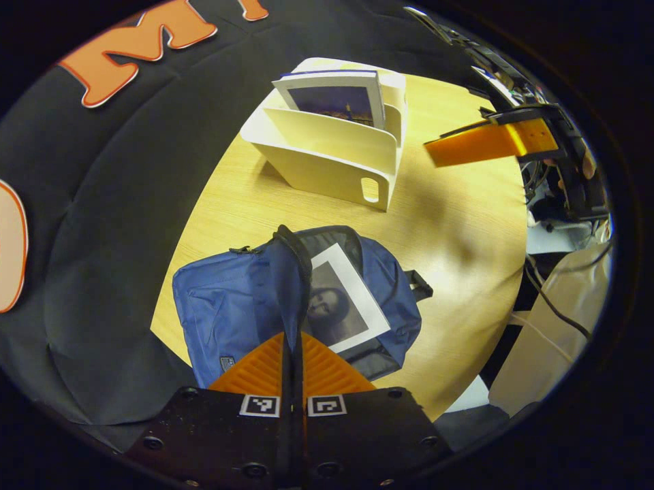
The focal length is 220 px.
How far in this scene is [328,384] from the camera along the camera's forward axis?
0.083 meters

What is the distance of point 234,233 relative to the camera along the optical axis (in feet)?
1.466

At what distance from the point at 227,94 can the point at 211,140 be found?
0.162 meters

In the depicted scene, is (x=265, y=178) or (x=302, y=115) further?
(x=265, y=178)

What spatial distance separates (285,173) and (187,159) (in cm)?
26.0

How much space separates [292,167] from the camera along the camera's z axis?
1.111 ft

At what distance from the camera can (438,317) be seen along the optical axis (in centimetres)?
32.5

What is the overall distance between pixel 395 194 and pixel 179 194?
484 millimetres

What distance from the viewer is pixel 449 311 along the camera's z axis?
12.73 inches

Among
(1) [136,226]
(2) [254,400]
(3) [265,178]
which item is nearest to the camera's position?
(2) [254,400]

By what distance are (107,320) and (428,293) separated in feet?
2.134

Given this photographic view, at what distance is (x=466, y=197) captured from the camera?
36.5 centimetres

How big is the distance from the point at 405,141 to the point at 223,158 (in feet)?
1.568

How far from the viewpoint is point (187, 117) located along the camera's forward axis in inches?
13.13

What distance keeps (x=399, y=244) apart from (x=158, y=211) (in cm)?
50.5

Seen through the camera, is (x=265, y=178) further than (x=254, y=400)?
Yes

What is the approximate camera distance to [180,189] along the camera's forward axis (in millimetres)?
416

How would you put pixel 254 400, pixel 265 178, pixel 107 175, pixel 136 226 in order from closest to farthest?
pixel 254 400 < pixel 107 175 < pixel 136 226 < pixel 265 178

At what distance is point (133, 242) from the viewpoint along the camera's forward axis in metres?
0.321

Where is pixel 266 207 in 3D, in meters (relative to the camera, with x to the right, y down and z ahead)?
(-0.129, -0.094, 0.448)

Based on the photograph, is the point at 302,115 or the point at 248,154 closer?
the point at 302,115

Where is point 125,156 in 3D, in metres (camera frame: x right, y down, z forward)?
(-0.348, -0.189, 0.230)

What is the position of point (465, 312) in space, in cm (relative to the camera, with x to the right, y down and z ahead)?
(25.5, 13.0, 31.6)
